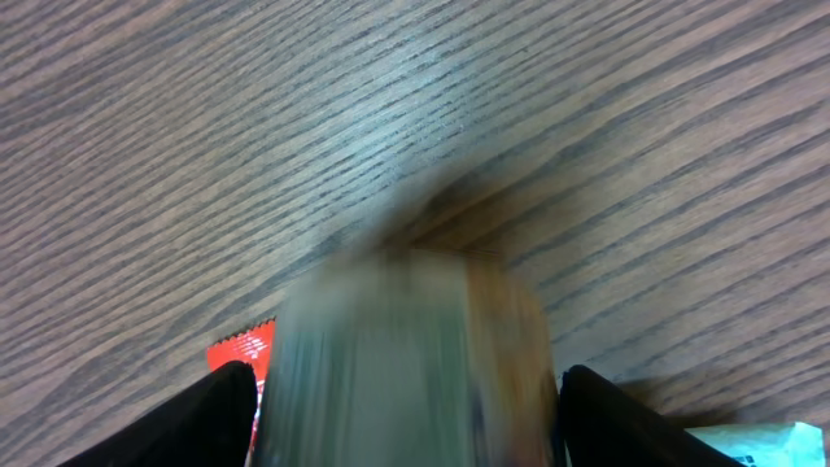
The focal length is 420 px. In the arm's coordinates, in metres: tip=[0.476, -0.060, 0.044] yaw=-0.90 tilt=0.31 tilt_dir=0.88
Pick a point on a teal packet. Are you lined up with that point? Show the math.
Teal packet: at (770, 445)
Spot straight below the gripper: (421, 314)
Gap right in the picture ≈ 0.106 m
Gap up in the picture ≈ -0.033 m
Picture right, in the arm's axes = (cos(yaw), sin(yaw)) = (cos(-0.90), sin(-0.90)) = (0.622, -0.783)
Picture up, in the arm's axes = (-sin(yaw), cos(yaw)) = (0.783, 0.622)
Move = gap right * picture right + gap up * picture up = 0.106 * (0.622, -0.783) + (-0.033) * (0.783, 0.622) = (0.040, -0.104) m
New position = tip + move = (0.476, -0.060) + (0.040, -0.104) = (0.516, -0.164) m
Distance to move = sqrt(0.040^2 + (-0.104)^2) = 0.111 m
Lined up (within 0.02 m)? 0.111 >= 0.02, so no
